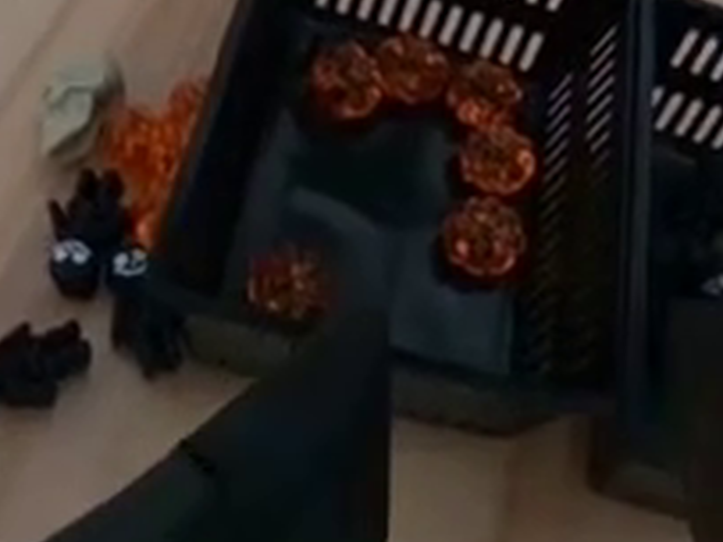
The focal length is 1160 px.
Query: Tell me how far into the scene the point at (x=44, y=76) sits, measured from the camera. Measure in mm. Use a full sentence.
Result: Along the camera's viewing axis, the point at (x=44, y=76) is 341 mm out.
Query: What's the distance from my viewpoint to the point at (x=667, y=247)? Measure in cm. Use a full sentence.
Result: Looking through the camera, the point at (x=667, y=247) is about 35.6 cm away.
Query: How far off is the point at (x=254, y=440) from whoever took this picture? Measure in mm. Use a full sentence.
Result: Measured from the camera, the point at (x=254, y=440) is 77 mm away.
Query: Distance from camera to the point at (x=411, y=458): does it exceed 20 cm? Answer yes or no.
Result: yes
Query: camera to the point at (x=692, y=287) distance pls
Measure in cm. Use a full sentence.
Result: The range from the camera to the point at (x=692, y=287) is 35.0 cm.
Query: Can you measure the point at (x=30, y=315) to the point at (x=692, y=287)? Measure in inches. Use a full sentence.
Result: distance from the point at (x=30, y=315) to the point at (x=692, y=287) is roughly 7.5 in
